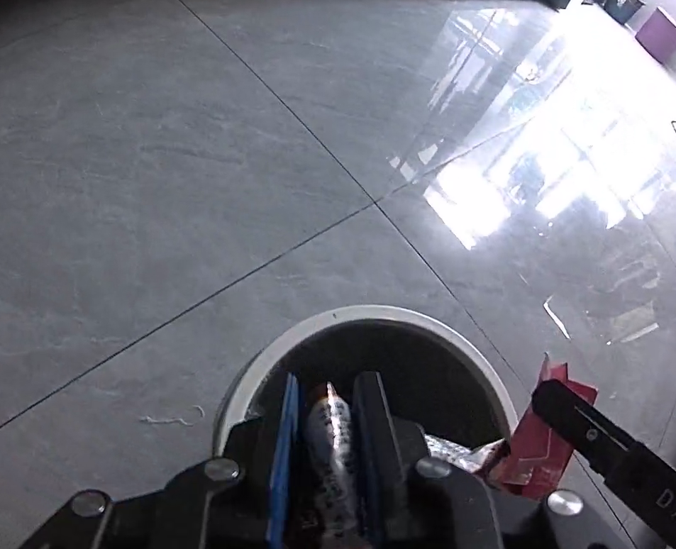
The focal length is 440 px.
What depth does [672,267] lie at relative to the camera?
104.4cm

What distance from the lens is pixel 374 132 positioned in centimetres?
83.8

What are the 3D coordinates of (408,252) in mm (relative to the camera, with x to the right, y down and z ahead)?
(120, -38, 730)

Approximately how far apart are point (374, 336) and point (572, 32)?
2.15 m

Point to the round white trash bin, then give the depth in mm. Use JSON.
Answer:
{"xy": [259, 383], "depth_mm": 293}

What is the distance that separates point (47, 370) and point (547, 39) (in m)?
1.96

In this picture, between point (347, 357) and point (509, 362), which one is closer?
point (347, 357)

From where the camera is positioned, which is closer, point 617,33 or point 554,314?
point 554,314

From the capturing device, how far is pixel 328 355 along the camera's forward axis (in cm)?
36.2

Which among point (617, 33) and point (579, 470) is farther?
point (617, 33)

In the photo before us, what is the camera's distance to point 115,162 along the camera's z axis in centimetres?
63.1

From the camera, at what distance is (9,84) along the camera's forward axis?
2.059 ft

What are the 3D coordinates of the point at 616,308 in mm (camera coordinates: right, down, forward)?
(648, 79, 862)

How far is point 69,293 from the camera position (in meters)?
0.52

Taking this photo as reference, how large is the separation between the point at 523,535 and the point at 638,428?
3.118 ft

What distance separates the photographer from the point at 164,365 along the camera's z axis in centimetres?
52.4

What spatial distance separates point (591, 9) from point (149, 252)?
3.16m

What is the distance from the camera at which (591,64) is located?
5.091 ft
